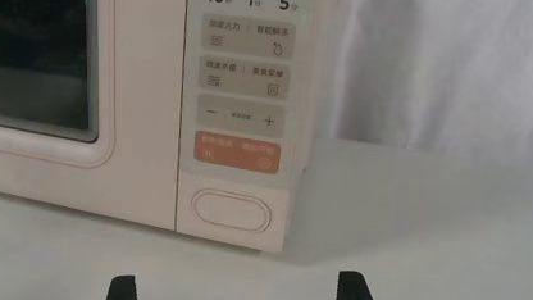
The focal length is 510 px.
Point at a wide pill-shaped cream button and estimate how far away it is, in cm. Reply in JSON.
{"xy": [232, 209], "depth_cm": 35.7}
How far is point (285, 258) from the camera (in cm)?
38.1
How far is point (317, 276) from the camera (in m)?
0.365
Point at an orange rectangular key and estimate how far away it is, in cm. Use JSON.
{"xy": [237, 153], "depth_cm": 34.0}
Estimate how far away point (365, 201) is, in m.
0.466
